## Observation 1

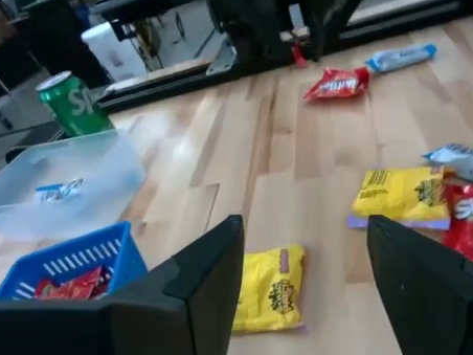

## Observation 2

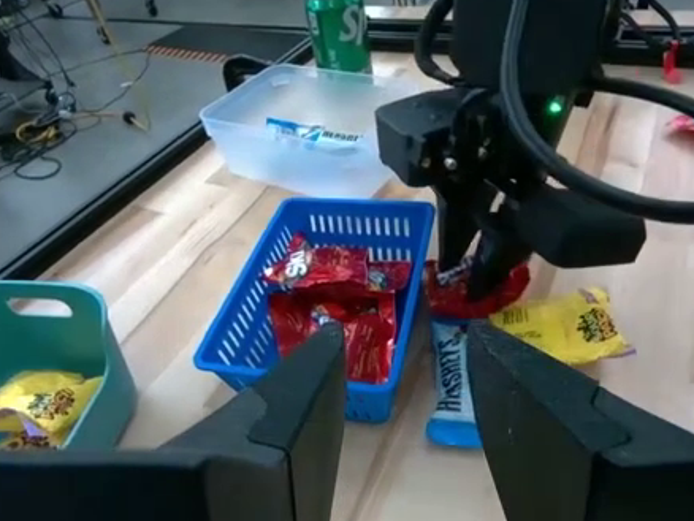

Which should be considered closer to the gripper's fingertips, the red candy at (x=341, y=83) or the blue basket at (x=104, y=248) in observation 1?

the blue basket

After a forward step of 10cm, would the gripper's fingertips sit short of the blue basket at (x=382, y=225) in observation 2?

yes

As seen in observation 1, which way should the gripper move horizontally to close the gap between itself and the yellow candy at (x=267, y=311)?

left

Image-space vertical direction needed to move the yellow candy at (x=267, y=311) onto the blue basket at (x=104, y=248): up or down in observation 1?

up

